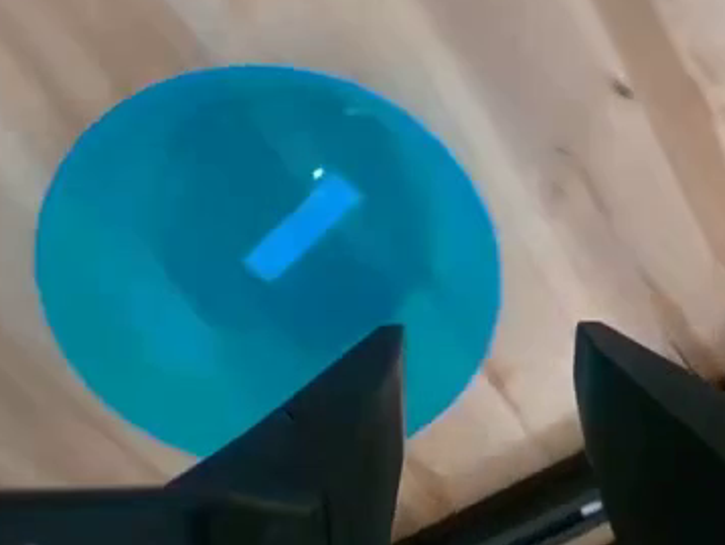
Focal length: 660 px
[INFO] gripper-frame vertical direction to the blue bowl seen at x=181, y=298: down
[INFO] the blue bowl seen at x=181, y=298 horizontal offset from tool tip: 9.5 cm left
